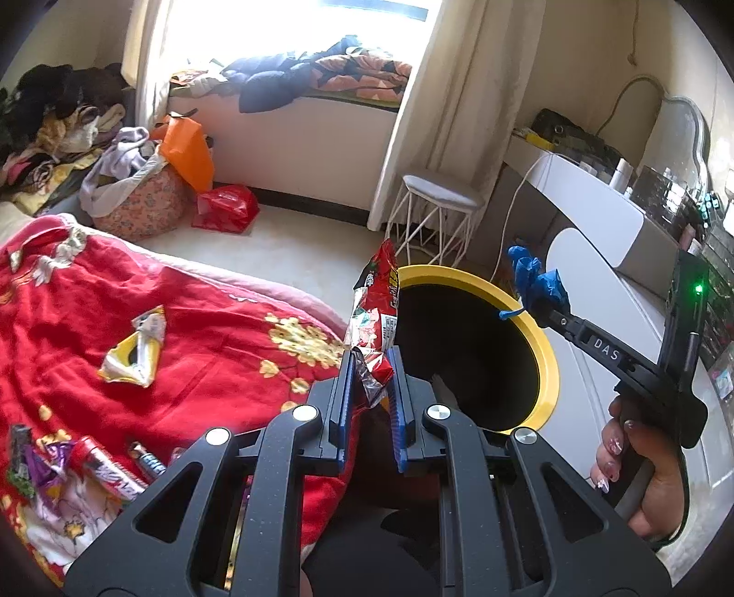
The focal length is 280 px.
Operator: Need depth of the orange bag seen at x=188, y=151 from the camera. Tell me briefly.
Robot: The depth of the orange bag seen at x=188, y=151 is 1.039 m.
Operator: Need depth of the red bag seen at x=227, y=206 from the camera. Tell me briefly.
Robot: The depth of the red bag seen at x=227, y=206 is 1.221 m.
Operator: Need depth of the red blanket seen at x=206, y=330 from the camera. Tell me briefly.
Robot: The depth of the red blanket seen at x=206, y=330 is 0.254 m.
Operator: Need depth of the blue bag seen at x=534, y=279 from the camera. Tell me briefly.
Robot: The depth of the blue bag seen at x=534, y=279 is 0.213 m.
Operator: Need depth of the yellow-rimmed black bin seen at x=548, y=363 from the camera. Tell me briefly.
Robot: The depth of the yellow-rimmed black bin seen at x=548, y=363 is 0.305 m.
